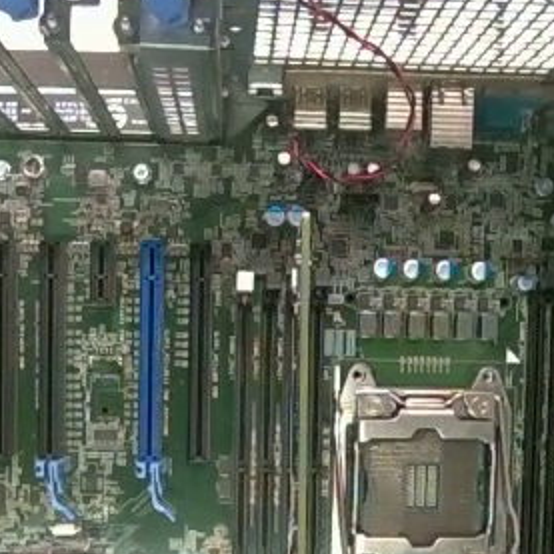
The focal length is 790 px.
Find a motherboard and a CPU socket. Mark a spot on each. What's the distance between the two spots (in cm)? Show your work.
Motherboard: at (195, 385), depth ≈ 33.1 cm
CPU socket: at (421, 465), depth ≈ 33.6 cm
Offset across the image ≈ 10.2 cm
Depth offset = 33.6 − 33.1 = 0.5 cm
Straight-line distance = √(offset across the image² + depth offset²) = √(10.2² + 0.5²) = 10.2 cm
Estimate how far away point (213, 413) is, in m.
0.33
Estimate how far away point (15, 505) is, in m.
0.33
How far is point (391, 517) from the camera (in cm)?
33.6
